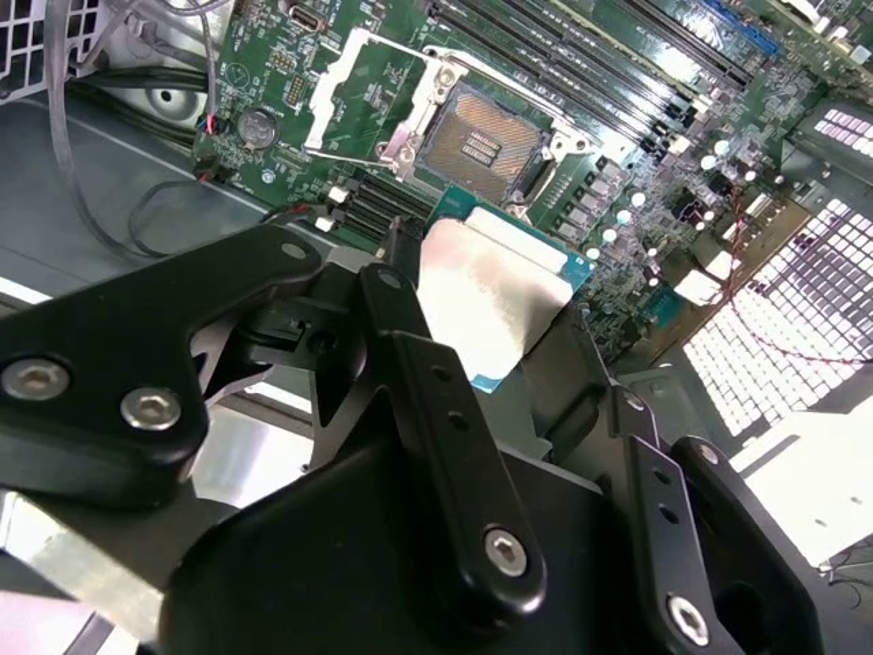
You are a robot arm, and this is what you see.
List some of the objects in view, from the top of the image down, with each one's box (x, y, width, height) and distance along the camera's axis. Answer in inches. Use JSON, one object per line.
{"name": "green motherboard", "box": [194, 0, 679, 359], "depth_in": 11.5}
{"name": "black RAM slot", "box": [617, 0, 135, 89], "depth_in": 10.3}
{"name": "black RAM slot", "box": [503, 0, 168, 112], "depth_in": 10.9}
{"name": "black RAM slot", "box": [453, 0, 198, 124], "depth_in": 10.6}
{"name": "black RAM slot", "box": [436, 11, 208, 131], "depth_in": 11.5}
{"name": "metal CPU socket bracket", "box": [304, 27, 288, 154], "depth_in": 10.7}
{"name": "black cable", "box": [80, 67, 127, 26], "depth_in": 11.5}
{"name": "black cable", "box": [128, 180, 77, 79], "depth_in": 9.9}
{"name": "black cable", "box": [258, 203, 57, 21], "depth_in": 11.7}

